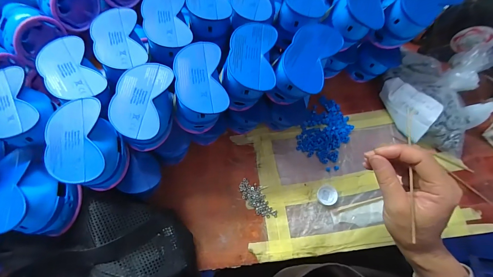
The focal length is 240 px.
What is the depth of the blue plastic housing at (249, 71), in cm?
32.9
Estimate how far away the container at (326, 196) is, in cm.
37.8
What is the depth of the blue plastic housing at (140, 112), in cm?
30.7
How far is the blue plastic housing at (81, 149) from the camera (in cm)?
29.0
